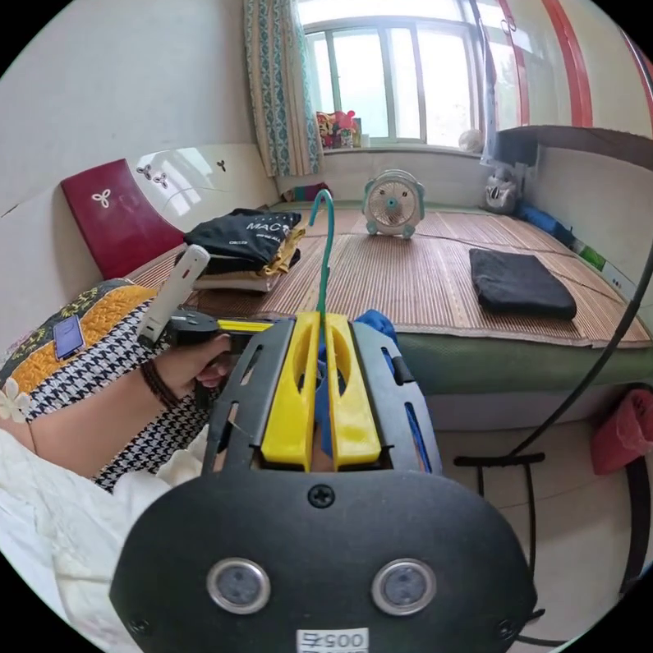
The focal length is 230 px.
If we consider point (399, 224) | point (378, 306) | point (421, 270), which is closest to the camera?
point (378, 306)

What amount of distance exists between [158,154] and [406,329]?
1.716m

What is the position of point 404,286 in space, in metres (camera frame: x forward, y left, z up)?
(0.803, -0.285, 0.147)

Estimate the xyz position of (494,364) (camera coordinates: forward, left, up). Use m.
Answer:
(0.542, -0.473, -0.108)

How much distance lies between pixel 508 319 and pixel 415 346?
0.331 metres

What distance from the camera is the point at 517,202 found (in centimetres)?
150.4

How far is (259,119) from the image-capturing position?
172.6 cm

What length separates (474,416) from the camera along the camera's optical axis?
796 millimetres

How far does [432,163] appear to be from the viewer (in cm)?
176.1

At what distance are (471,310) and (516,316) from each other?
15.6 cm

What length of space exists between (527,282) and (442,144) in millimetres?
2158

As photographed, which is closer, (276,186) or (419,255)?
(419,255)

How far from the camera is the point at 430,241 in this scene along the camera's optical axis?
1.123m

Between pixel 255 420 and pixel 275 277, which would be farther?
pixel 275 277

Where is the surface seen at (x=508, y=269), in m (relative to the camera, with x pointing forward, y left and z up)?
(0.718, -0.712, 0.220)

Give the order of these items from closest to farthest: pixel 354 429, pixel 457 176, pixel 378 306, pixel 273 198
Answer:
pixel 354 429 < pixel 378 306 < pixel 457 176 < pixel 273 198

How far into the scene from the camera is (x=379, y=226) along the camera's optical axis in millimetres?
1204

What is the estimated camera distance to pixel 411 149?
1746 millimetres

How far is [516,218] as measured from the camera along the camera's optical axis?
147.9 cm

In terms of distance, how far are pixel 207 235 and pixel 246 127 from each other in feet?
6.537

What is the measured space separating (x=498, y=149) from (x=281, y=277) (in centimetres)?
222.5

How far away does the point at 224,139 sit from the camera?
150.7cm

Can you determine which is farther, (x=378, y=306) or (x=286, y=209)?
(x=286, y=209)
